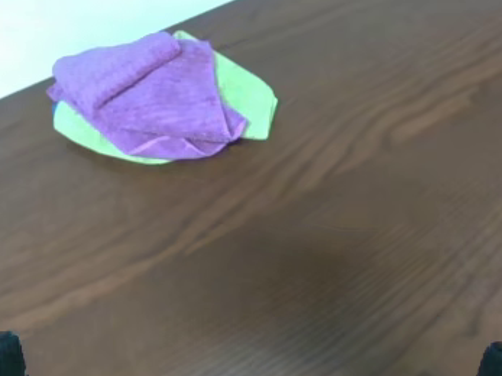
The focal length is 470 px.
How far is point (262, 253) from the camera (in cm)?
39.9
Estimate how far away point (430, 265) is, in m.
0.37
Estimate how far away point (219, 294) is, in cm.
38.1
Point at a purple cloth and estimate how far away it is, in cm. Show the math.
Location: (141, 88)
Opposite edges: (131, 44), (160, 159)
Apparent span = √((160 − 131)² + (159 − 44)²) = 119 px
True span ≈ 12.3 cm
Depth = focal length × true span / apparent span = 470 × 12.3 / 119 = 48.6 cm
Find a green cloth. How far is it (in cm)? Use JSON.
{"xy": [246, 93], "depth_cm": 48.6}
